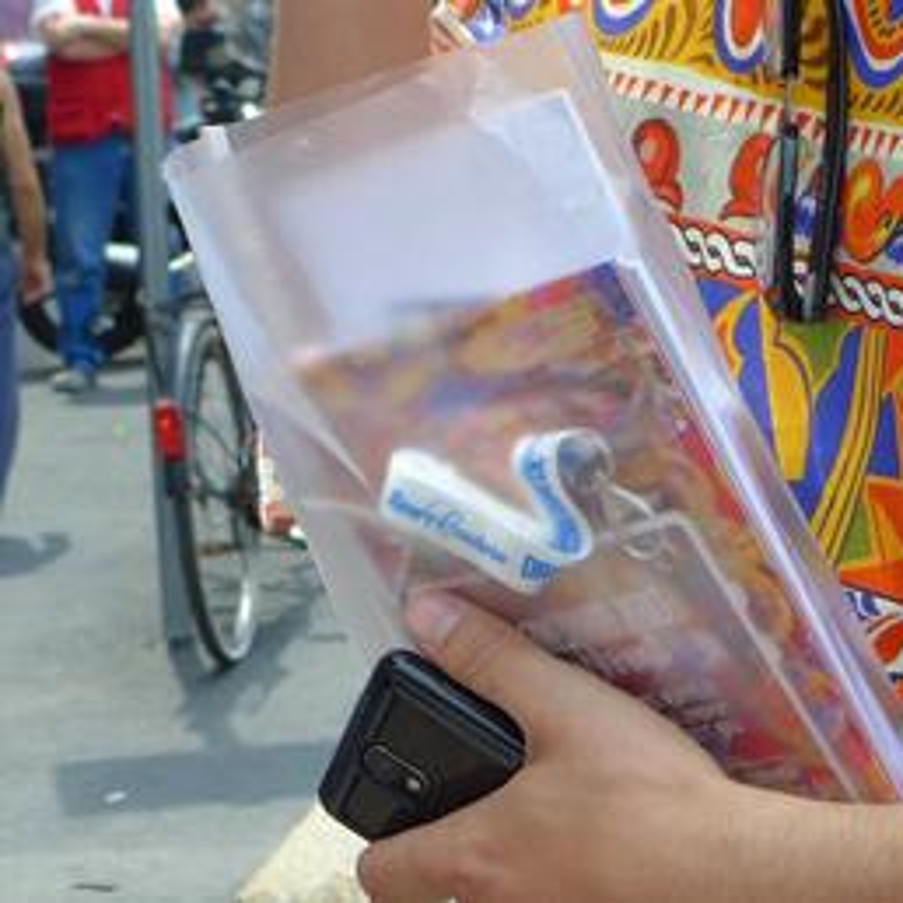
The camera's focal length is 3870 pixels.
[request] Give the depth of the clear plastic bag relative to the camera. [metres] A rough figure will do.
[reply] That's 1.5 m.
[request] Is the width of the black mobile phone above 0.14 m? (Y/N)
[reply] N.
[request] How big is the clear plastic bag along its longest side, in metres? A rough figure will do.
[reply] Probably 0.3 m.
